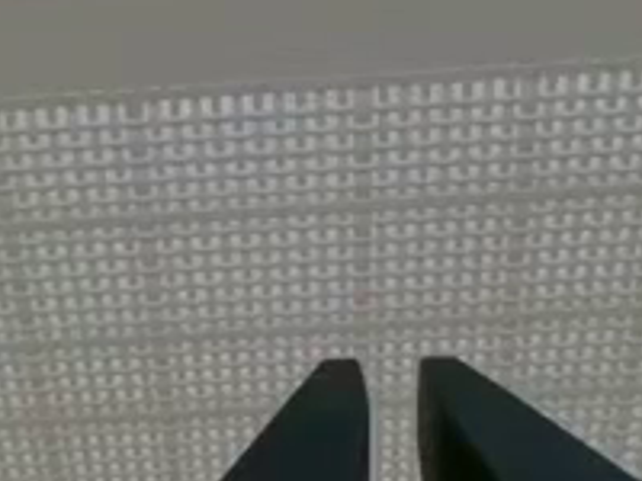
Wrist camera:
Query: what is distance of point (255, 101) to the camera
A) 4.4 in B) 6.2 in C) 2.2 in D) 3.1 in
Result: B
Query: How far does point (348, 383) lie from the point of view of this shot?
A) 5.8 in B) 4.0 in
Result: B
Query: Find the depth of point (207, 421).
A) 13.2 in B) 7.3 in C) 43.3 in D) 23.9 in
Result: B
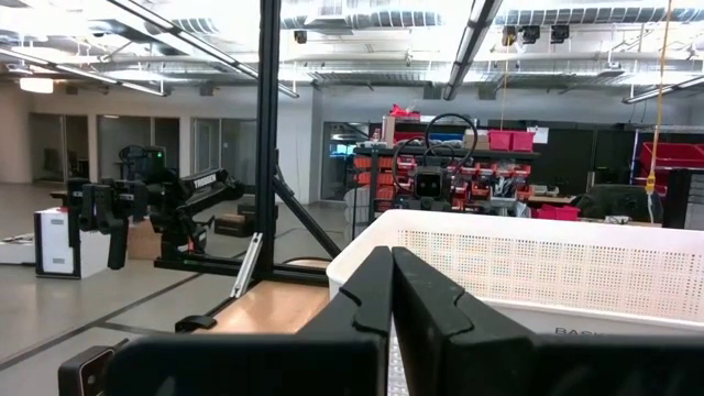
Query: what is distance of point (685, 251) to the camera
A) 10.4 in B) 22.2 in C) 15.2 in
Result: C
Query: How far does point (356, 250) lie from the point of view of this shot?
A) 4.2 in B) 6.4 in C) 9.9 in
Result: C
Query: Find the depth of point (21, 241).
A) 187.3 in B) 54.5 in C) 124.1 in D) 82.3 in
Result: C
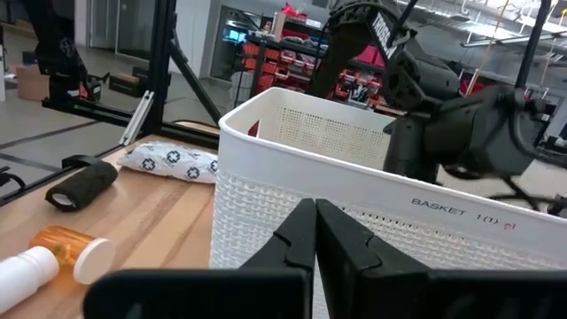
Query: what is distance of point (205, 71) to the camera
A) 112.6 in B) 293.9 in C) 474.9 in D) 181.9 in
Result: D
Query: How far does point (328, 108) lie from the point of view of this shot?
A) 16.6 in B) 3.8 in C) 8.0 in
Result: A
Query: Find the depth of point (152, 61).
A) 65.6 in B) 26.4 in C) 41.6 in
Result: B
